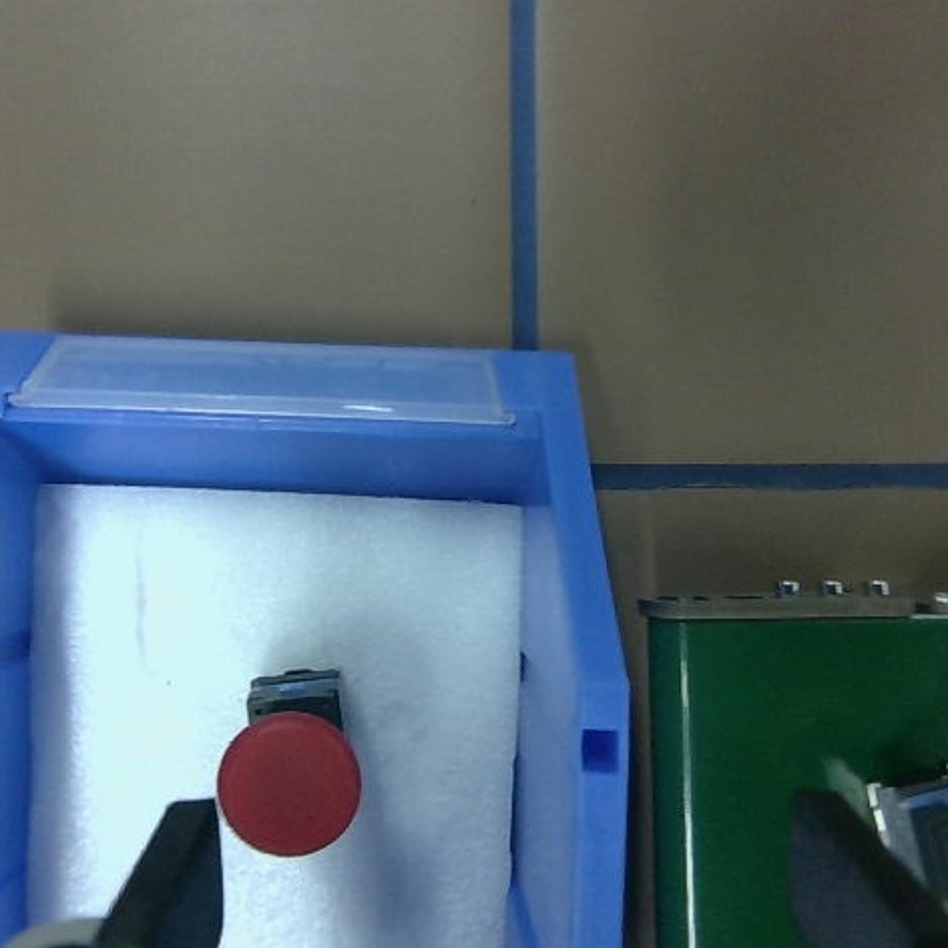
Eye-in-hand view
With the gripper as reference, the red button @ (288, 772) sits to the left.
The axial distance from the jaws to the red button @ (288, 772) is 8.3 cm.
